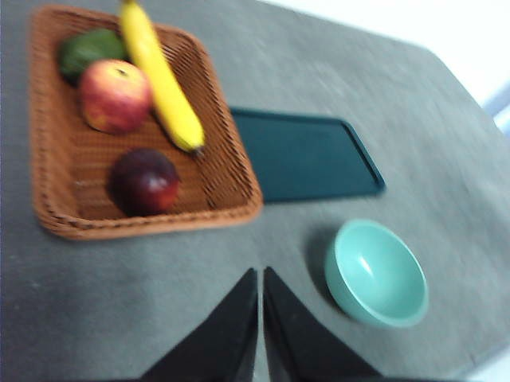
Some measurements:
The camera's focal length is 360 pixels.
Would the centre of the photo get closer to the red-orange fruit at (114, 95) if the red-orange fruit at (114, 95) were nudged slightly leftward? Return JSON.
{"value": "no"}
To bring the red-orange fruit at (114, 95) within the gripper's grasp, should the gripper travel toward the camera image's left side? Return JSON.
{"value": "yes"}
